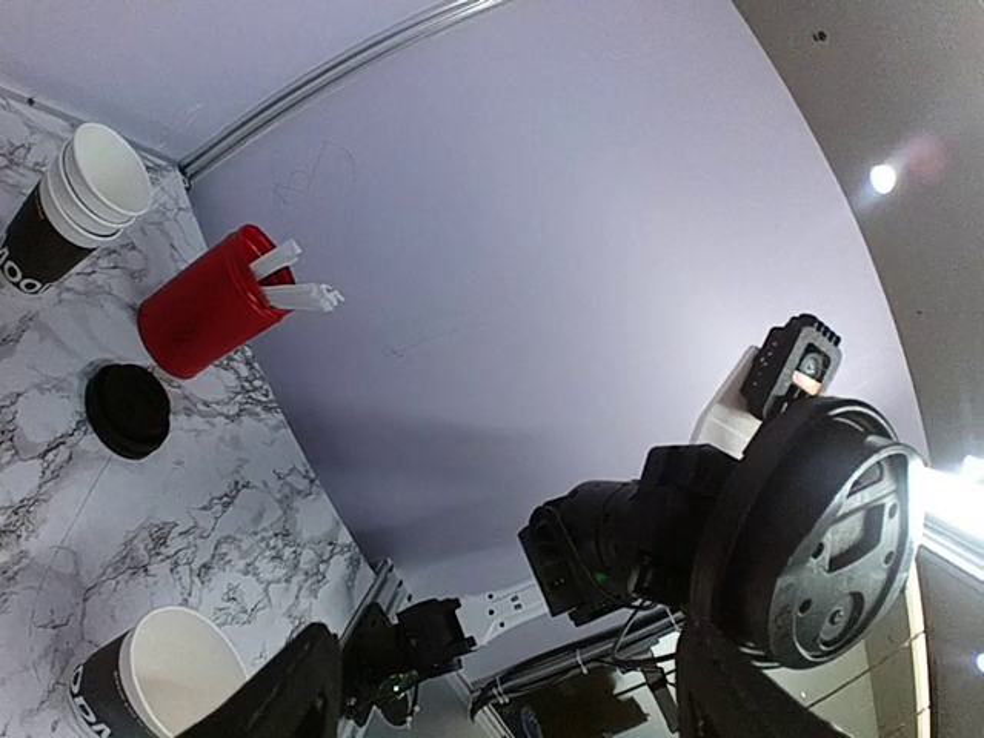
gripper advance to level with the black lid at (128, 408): 26.3 centimetres
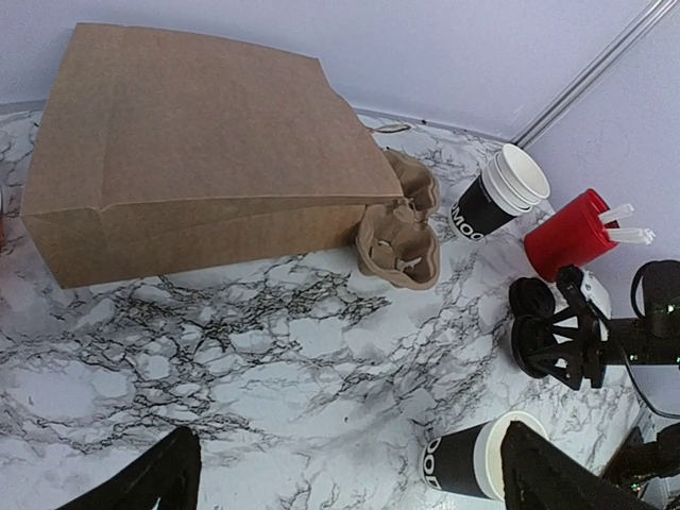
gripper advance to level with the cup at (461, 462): 10.1 centimetres
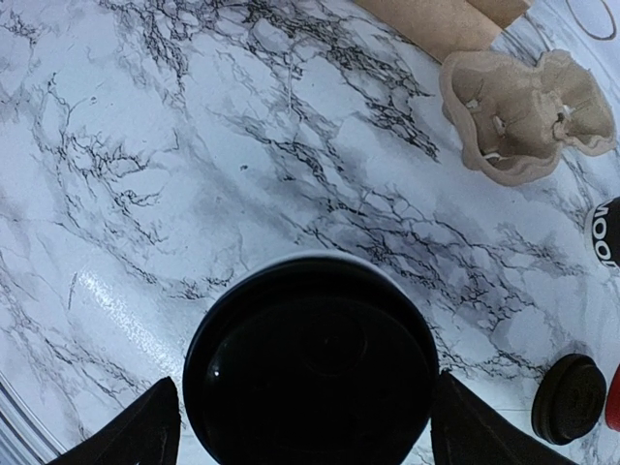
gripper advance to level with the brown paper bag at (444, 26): 20.2 centimetres
